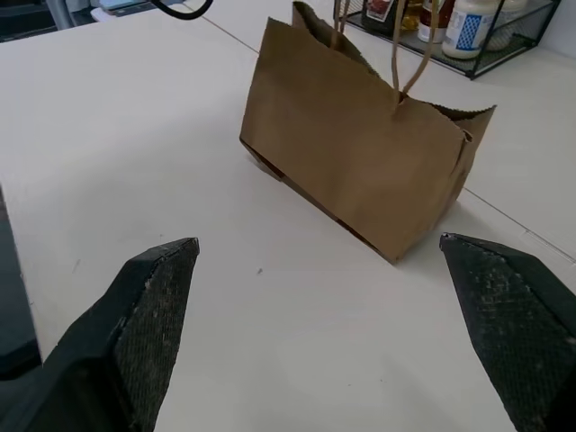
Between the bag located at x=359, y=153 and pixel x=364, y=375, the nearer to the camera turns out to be pixel x=364, y=375.
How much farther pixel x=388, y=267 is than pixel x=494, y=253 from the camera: 8.6 inches.
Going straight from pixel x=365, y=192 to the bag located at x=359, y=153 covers 1.3 inches.
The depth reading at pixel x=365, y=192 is 11.5 inches.
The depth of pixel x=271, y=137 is 13.5 inches.
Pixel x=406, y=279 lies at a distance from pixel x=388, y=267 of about 0.7 inches.
